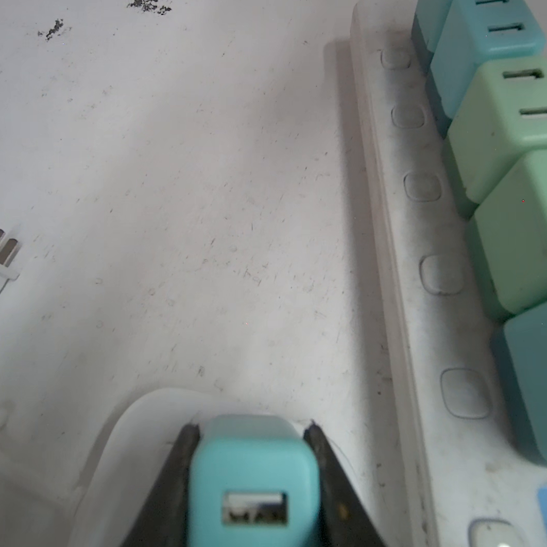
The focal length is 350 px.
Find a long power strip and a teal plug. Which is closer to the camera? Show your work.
Long power strip: at (470, 477), depth ≈ 11.2 cm
Teal plug: at (254, 486), depth ≈ 6.6 cm
Compare the depths: 6.6 < 11.2
Closer: teal plug
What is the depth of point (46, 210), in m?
0.23
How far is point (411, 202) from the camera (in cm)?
15.9
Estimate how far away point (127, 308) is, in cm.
19.0
